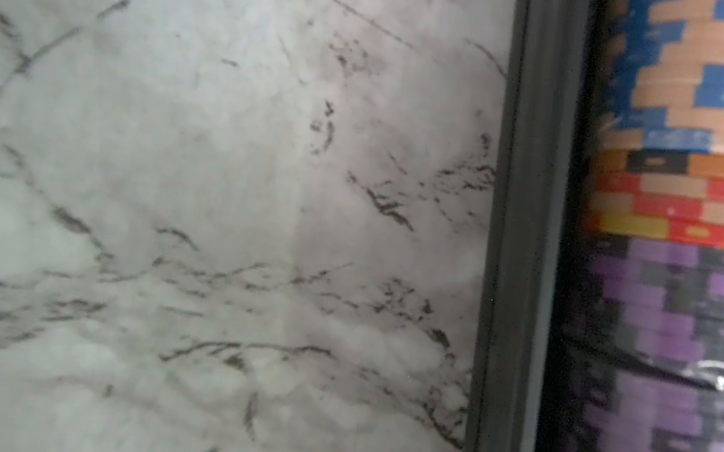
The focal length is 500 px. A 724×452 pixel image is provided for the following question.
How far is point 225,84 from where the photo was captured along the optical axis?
0.091m

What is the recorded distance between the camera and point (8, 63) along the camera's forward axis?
89 millimetres

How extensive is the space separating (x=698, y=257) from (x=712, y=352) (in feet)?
0.043

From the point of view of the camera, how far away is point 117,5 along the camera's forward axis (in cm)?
8.9

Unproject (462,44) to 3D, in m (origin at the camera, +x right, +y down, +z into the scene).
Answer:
(0.020, -0.033, 0.094)

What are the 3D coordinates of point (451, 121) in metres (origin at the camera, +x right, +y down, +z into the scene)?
(0.018, -0.019, 0.095)

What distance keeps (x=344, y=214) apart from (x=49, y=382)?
52mm

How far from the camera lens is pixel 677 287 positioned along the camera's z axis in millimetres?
66

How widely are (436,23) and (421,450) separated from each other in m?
0.077

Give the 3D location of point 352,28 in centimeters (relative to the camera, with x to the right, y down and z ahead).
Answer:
(-0.1, -3.4, 9.2)

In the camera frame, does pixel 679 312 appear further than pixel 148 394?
No

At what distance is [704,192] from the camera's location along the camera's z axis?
65mm

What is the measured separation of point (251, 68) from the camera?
92 mm

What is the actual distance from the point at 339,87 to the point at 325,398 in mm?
53

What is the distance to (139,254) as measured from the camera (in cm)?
9.3

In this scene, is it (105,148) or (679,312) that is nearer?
(679,312)

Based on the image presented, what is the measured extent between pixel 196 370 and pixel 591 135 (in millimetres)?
78

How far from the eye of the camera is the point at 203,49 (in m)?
0.091

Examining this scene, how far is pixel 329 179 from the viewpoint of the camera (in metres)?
0.094

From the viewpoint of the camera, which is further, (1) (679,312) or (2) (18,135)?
(2) (18,135)

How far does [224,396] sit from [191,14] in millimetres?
61
